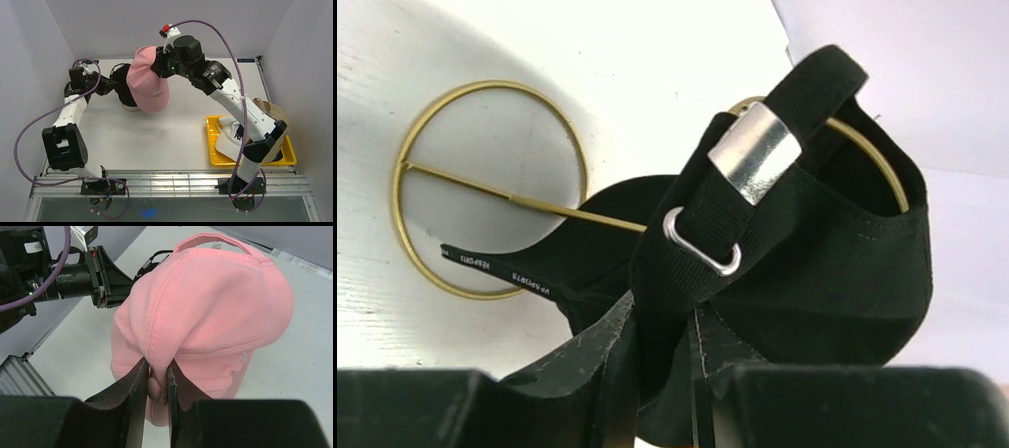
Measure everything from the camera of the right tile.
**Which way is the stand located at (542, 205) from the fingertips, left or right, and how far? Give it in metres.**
0.10 metres left.

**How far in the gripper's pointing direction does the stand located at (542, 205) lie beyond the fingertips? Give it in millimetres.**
143 millimetres.

